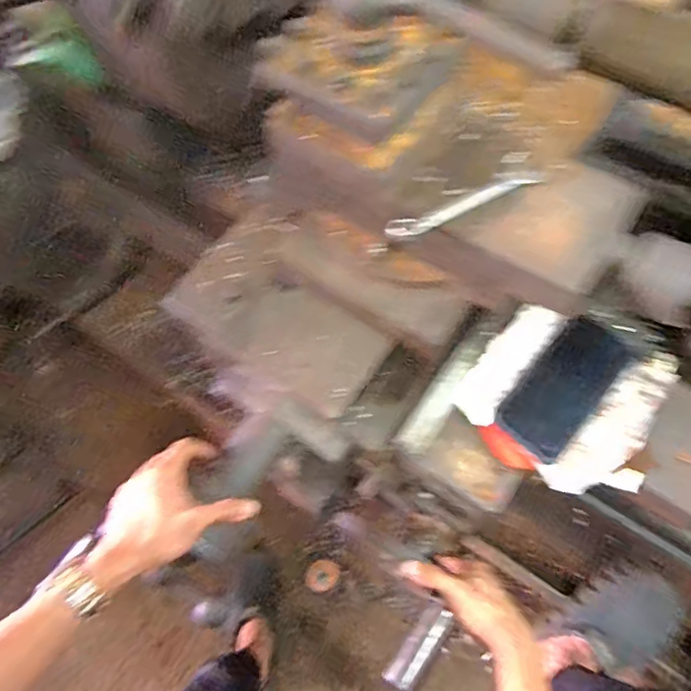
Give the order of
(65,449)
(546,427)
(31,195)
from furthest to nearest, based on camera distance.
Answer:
(65,449) > (31,195) > (546,427)

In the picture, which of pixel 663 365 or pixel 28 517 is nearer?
pixel 663 365

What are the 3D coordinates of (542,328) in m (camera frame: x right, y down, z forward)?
(0.215, -0.019, 0.627)

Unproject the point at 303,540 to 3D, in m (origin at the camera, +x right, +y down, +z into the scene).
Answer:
(-0.100, 0.468, 1.378)

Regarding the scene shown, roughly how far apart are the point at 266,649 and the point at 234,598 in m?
0.184

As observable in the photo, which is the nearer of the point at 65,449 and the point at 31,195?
the point at 31,195

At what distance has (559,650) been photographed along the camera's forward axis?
33.25 inches

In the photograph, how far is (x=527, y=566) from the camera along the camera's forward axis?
98.4cm

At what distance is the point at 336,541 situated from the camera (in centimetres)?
136.6

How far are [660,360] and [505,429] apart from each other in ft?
0.596

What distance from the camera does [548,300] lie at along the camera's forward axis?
20.87 inches

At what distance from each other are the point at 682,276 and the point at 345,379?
0.319m

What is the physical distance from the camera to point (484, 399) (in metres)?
0.589

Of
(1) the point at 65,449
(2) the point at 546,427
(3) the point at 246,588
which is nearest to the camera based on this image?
(2) the point at 546,427

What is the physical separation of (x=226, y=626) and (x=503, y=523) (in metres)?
0.664

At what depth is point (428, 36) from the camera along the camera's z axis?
1.609 feet

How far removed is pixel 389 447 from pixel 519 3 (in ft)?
1.598

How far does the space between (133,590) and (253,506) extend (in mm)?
973

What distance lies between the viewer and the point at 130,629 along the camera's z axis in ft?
4.268

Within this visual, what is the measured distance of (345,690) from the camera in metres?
1.222

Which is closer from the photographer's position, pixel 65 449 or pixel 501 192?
pixel 501 192

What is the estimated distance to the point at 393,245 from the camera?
0.594 metres

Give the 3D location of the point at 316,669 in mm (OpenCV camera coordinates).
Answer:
(-64, 714, 1267)
